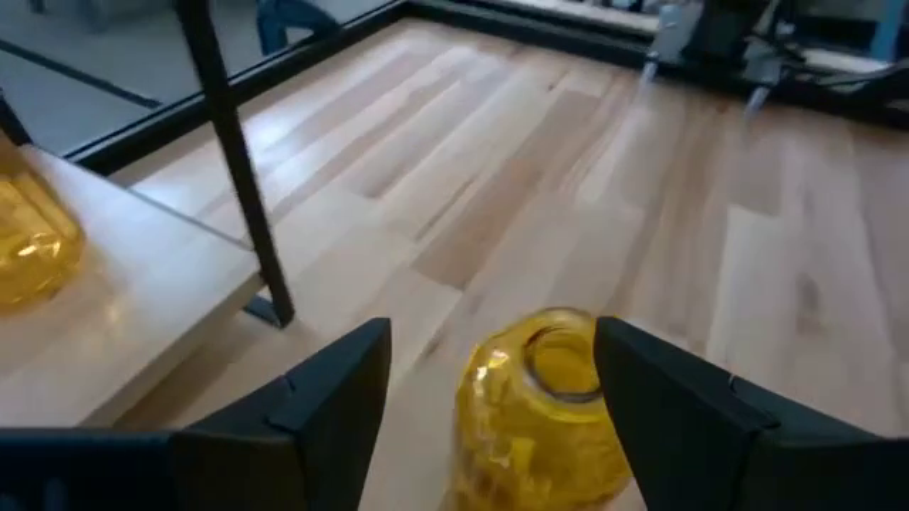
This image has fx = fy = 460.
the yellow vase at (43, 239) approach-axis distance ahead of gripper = 85 millimetres
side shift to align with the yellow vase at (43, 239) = 184 millimetres left
